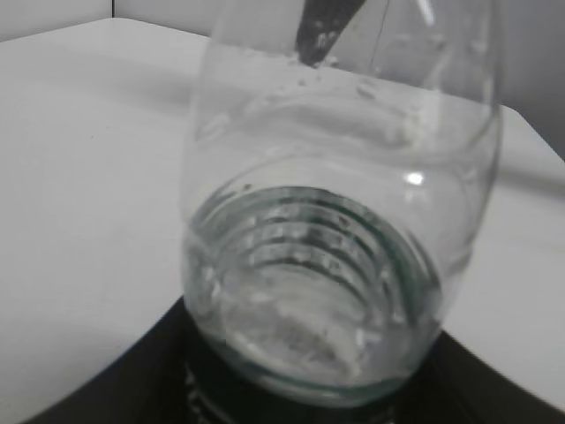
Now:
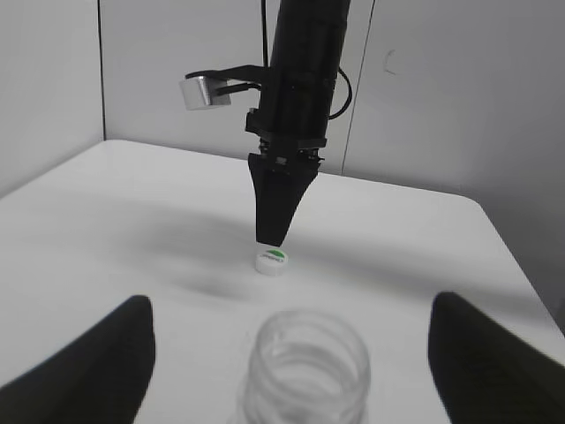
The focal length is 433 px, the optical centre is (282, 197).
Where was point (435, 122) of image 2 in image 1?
[480, 19]
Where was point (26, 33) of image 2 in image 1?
out of view
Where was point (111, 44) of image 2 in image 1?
out of view
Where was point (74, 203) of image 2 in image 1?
[75, 59]
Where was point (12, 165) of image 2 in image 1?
[9, 15]
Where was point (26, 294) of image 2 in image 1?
[17, 122]
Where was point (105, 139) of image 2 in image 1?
[113, 16]
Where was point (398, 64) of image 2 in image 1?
out of view
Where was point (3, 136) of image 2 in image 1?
out of view
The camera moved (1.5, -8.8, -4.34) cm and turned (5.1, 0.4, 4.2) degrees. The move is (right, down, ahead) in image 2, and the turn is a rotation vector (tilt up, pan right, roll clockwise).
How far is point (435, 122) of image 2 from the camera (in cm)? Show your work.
Match in image 1: (480, 19)
Lens distortion: small
With the camera's turn undone = (480, 19) rotated by (-5.1, -0.4, -4.2) degrees = (458, 50)
Parallax in y = 50 − 122 = -72 px
Pixels from centre = 50 − 197 = -147 px
Depth = (focal length × move down − pixels from centre × move ahead) / parallax = (433 × (-8.8) − (-147) × (-4.34)) / (-72) = (-3810.4 − 637.98) / (-72) = -4448.38 / (-72) = 61.8 cm
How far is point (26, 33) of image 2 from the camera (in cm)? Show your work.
Match in image 1: out of view, so can't triangulate
Depth ≈ 49.4 cm
